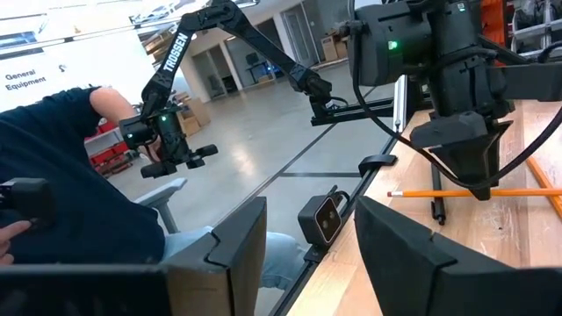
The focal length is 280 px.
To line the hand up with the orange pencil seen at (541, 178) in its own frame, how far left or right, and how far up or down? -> right by 27.7 cm / down by 7.4 cm
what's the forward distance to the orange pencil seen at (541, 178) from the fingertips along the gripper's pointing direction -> ~19.0 cm
